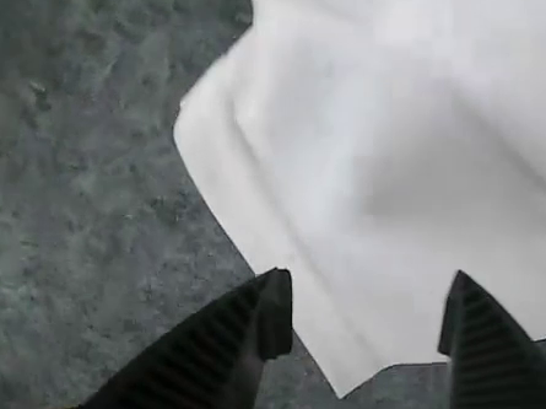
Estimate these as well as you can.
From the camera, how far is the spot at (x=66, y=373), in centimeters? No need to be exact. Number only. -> 20
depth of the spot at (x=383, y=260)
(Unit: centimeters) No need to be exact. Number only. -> 16
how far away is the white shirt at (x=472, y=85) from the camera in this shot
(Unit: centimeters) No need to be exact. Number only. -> 13
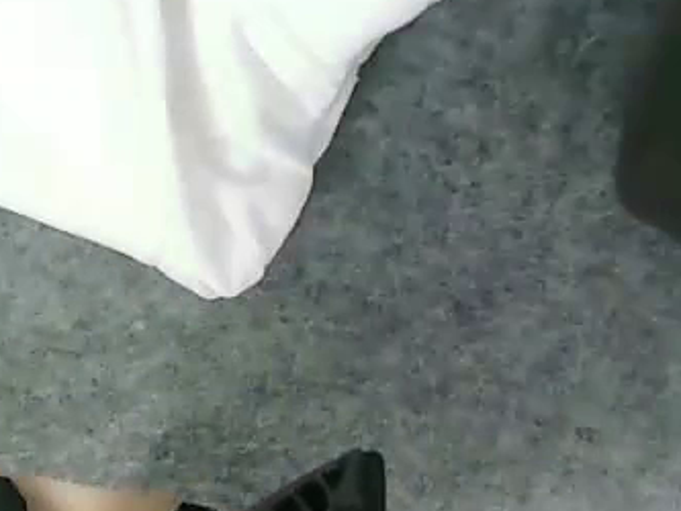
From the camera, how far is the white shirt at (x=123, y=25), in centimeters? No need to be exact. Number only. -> 16
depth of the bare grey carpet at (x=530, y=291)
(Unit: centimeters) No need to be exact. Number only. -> 19
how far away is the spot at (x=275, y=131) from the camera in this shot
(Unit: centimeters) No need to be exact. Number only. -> 16
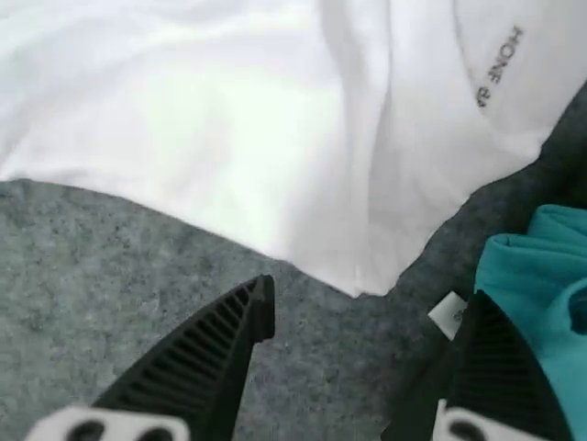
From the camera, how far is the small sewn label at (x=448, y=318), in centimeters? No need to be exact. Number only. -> 17
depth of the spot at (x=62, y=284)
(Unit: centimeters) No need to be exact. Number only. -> 17
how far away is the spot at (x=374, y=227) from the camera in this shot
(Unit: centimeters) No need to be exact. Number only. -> 15
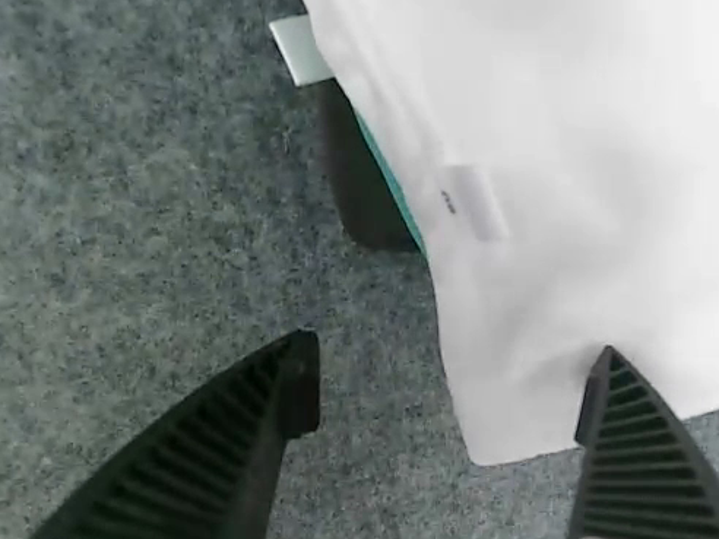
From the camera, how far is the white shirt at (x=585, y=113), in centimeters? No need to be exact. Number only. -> 12
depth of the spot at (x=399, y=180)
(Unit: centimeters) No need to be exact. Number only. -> 13
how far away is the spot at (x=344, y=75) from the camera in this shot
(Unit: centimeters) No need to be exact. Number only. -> 12
